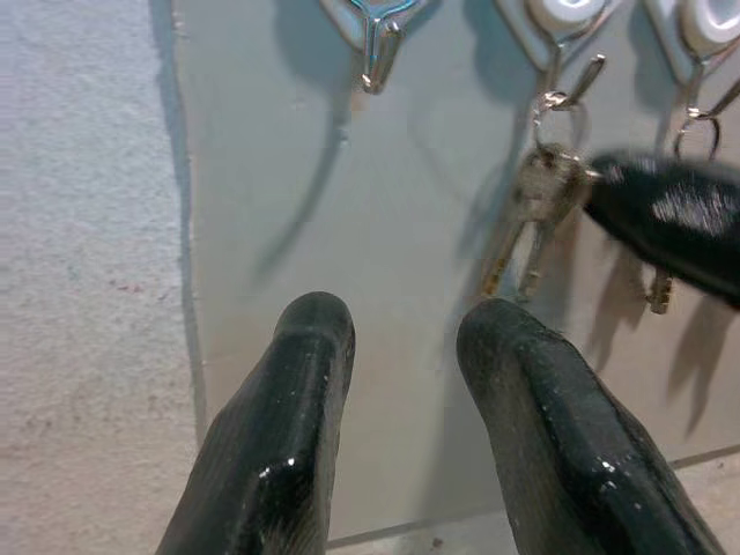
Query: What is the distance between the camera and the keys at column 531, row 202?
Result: roughly 156mm
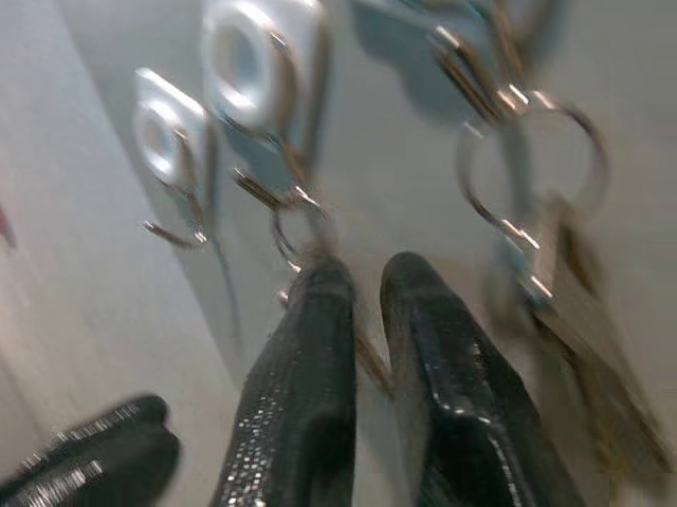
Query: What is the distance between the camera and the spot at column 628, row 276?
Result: roughly 72mm
